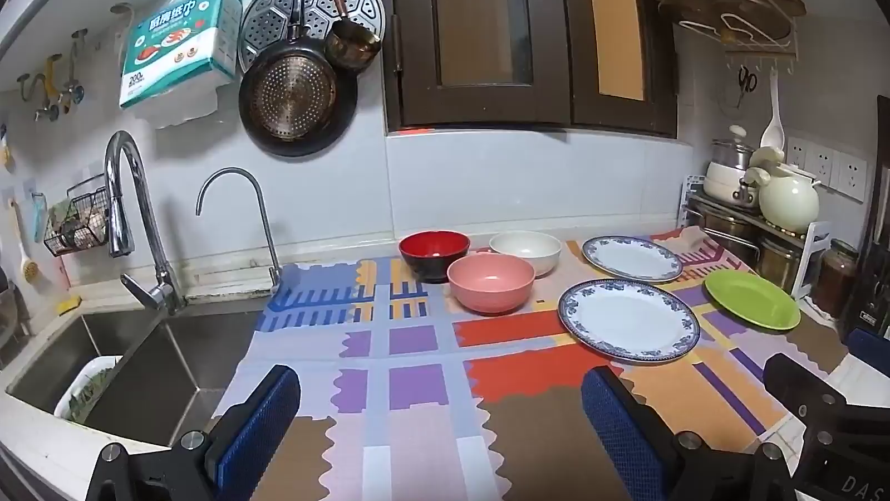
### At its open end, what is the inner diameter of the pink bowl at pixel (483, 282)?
0.119 meters

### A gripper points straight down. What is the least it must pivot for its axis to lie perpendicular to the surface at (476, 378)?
0°

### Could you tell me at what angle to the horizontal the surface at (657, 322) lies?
5°

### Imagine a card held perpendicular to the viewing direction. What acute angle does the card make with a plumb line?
21°

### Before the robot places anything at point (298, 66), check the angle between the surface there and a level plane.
88°

